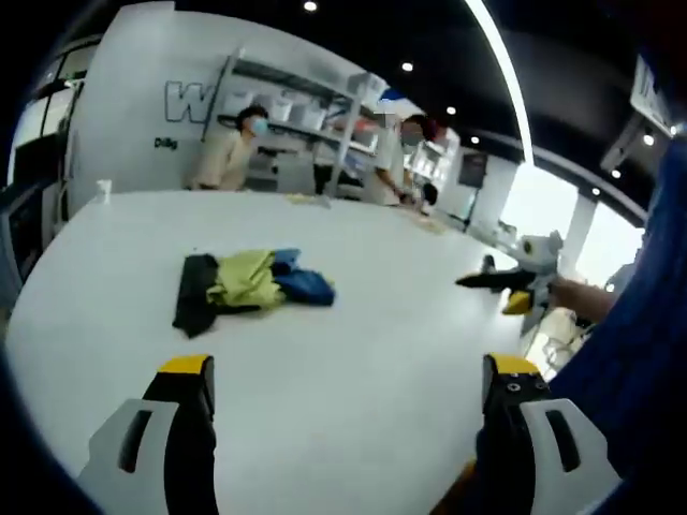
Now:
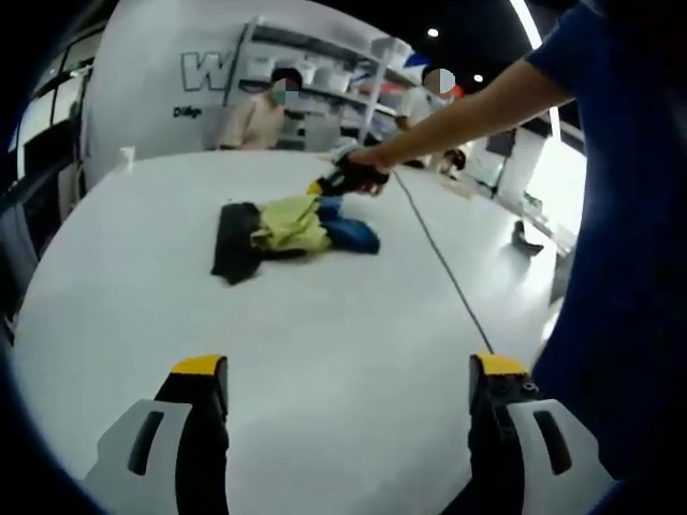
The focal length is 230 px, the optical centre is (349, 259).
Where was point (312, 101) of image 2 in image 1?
[287, 138]
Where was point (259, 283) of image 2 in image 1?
[215, 338]
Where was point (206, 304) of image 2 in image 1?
[167, 355]
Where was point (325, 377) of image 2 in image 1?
[272, 428]
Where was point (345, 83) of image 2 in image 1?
[319, 120]
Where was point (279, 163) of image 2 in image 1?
[247, 206]
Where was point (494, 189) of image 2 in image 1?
[466, 221]
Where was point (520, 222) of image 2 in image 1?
[489, 256]
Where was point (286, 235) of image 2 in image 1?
[239, 292]
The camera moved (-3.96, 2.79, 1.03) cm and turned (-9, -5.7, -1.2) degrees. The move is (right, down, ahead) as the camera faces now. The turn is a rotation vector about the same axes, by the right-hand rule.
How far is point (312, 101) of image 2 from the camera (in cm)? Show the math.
Same point in image 1: (287, 138)
Lens distortion: too large to triangulate
Depth by eye ≈ 234.0 cm
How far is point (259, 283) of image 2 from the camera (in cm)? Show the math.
Same point in image 1: (215, 338)
Lens distortion: too large to triangulate
Depth by eye ≈ 27.6 cm
